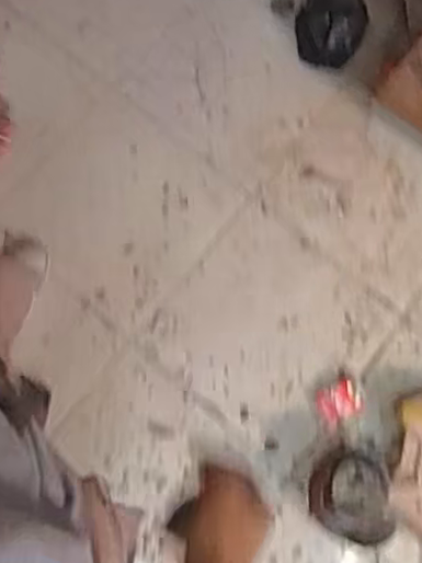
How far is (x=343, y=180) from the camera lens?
4.942ft

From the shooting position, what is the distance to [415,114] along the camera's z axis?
1.485 m

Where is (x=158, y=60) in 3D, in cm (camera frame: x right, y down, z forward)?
(-12.0, -50.7, 153.0)

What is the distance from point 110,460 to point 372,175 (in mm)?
795

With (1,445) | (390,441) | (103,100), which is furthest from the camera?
(103,100)

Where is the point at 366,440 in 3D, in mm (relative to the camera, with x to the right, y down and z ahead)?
(289, 291, 1370)

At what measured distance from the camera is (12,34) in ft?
4.871

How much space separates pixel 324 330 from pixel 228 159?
16.30 inches

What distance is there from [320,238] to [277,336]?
0.228m

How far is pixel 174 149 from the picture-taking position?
1.486 metres

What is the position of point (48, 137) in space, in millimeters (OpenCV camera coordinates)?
(-354, -315, 1464)

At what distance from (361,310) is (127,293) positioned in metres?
0.472

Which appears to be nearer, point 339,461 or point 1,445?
point 1,445

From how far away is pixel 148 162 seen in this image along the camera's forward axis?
146.8 centimetres

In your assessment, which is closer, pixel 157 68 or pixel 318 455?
pixel 318 455

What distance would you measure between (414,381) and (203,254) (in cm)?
47.7

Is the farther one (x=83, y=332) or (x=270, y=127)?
(x=270, y=127)

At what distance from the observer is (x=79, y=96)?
1491mm

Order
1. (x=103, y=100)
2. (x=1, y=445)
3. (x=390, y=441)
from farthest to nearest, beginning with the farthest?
(x=103, y=100)
(x=390, y=441)
(x=1, y=445)

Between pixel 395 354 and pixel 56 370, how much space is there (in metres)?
0.662

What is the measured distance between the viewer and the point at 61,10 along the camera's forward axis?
150.4 centimetres

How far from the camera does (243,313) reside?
1428 millimetres

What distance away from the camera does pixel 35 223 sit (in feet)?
4.614
